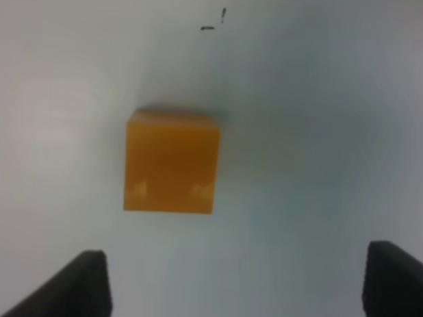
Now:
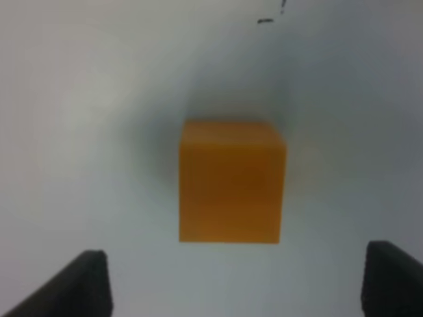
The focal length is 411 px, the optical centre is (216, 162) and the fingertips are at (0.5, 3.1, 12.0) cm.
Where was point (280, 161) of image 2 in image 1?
[213, 141]
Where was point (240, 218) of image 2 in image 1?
[178, 190]
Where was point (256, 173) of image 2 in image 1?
[192, 151]
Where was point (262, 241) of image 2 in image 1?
[197, 211]
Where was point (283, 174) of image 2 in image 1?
[215, 153]
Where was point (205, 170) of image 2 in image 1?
[148, 146]
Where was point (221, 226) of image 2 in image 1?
[161, 197]
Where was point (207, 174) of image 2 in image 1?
[150, 151]
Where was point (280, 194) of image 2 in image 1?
[212, 170]
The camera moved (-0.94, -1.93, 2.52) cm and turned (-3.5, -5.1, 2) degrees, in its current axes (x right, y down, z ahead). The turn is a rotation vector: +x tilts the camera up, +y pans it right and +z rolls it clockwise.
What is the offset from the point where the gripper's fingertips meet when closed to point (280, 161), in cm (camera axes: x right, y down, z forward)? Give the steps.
Same point in image 1: (213, 141)
Lens distortion: small
With the camera's turn undone = (213, 141) rotated by (3.5, 5.1, -2) degrees = (249, 115)
Parallax in y = 115 - 161 = -46 px
Pixels from centre = 115 - 162 = -47 px
Depth = (focal length * move down - pixels from centre * move ahead) / parallax = (411 * (-1.93) - (-47) * 2.52) / (-46) = (-793.23 - (-118.44)) / (-46) = -674.79 / (-46) = 14.7 cm
Right of the camera = (x - centre x) * depth / focal length = (280 - 216) * 14.7 / 411 = 2.3 cm
Down from the camera = (y - centre y) * depth / focal length = (161 - 162) * 14.7 / 411 = 0.0 cm
From the fingertips = (right, down, depth) - fingertips = (2.3, 0.0, 14.7) - (0.5, 3.1, 12.0) = (1.8, -3.1, 2.7) cm
Between the fingers? no
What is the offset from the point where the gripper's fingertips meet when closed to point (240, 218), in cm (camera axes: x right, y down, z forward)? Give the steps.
Same point in image 1: (178, 190)
Lens distortion: small
With the camera's turn undone = (178, 190) rotated by (3.5, 5.1, -2) degrees = (215, 165)
Parallax in y = 165 - 218 = -53 px
Pixels from centre = 165 - 162 = 3 px
Depth = (focal length * move down - pixels from centre * move ahead) / parallax = (411 * (-1.93) - 3 * 2.52) / (-53) = (-793.23 - 7.56) / (-53) = -800.79 / (-53) = 15.1 cm
Right of the camera = (x - centre x) * depth / focal length = (240 - 216) * 15.1 / 411 = 0.9 cm
Down from the camera = (y - centre y) * depth / focal length = (218 - 162) * 15.1 / 411 = 2.1 cm
From the fingertips = (right, down, depth) - fingertips = (0.9, 2.1, 15.1) - (0.5, 3.1, 12.0) = (0.4, -1.0, 3.1) cm
Between the fingers? no
